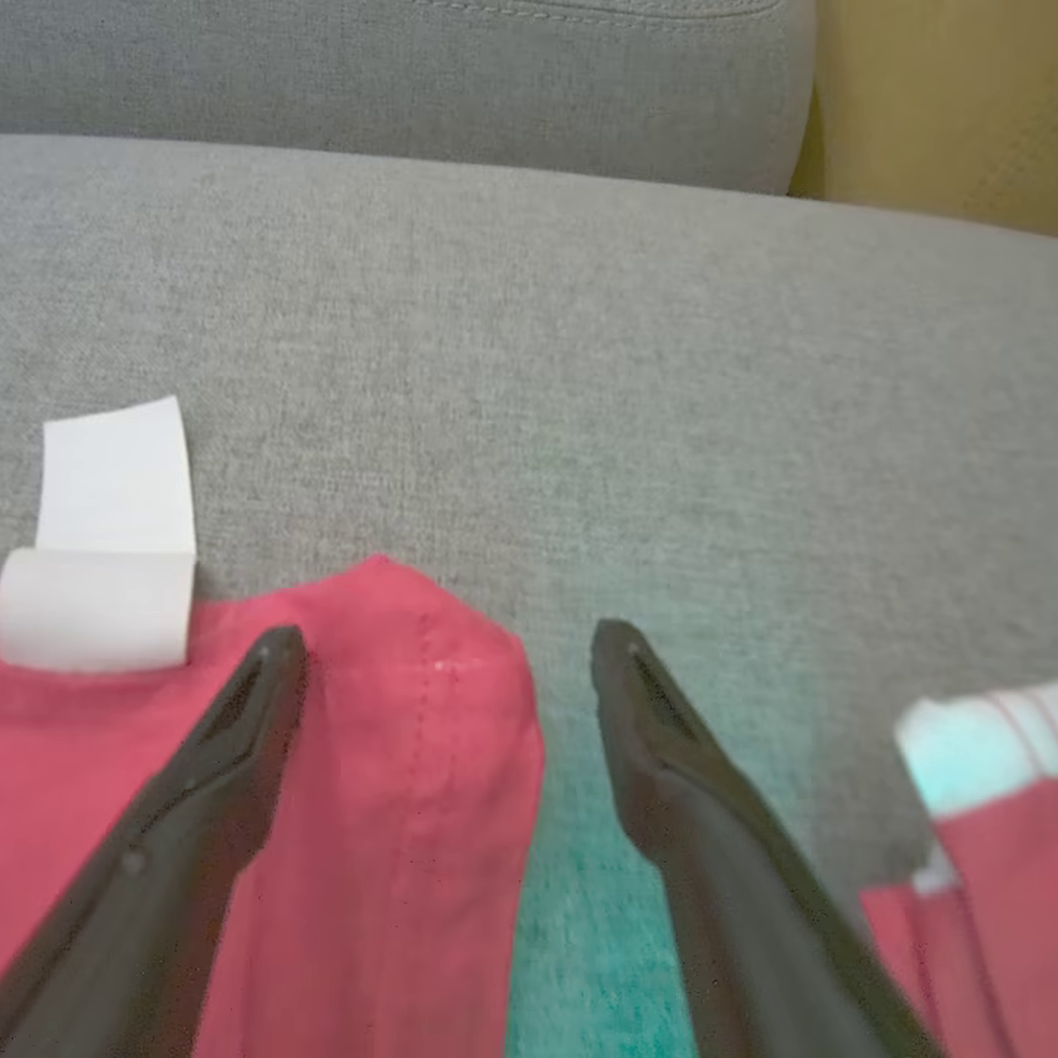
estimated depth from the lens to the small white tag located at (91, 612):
10.7 cm
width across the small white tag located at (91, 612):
2.7 cm
